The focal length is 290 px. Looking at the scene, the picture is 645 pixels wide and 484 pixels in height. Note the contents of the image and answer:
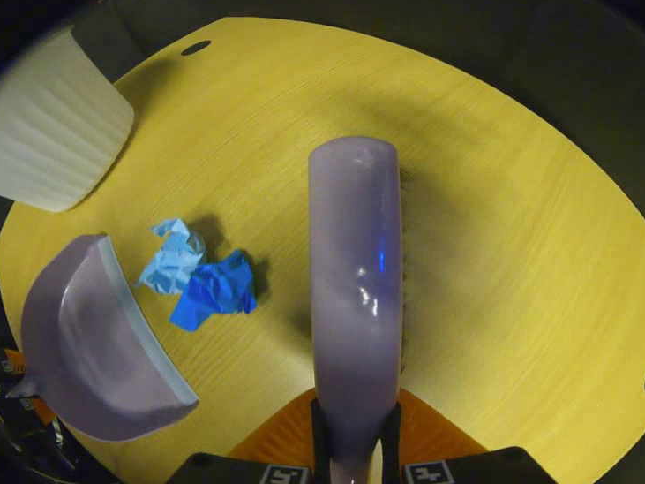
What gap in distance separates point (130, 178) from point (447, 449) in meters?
0.354

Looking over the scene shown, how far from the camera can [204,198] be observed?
0.751 feet

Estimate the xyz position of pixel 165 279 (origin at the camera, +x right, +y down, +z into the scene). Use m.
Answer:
(-0.122, 0.029, 0.194)

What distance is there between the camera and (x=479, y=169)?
0.688 ft

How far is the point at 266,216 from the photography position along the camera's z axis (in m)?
0.217

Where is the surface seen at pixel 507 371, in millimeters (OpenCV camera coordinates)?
(143, 110, 163)

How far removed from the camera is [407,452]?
0.222 feet

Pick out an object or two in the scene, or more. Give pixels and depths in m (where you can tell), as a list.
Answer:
- small broom (356, 283): 0.096 m
- dustpan (87, 344)
- bin (43, 137)
- yellow desktop (528, 256): 0.184 m
- paper balls (198, 278): 0.179 m

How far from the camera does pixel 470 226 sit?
19.6cm

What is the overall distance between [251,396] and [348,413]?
12.1cm

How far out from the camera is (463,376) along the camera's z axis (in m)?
0.167

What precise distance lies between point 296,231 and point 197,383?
163 mm

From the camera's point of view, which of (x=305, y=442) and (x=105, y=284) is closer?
(x=305, y=442)

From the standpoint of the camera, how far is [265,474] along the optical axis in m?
0.054

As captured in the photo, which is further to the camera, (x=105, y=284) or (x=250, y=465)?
(x=105, y=284)

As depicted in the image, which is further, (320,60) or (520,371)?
(320,60)

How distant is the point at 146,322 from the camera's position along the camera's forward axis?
20.9 cm

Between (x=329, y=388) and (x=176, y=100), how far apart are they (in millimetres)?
364
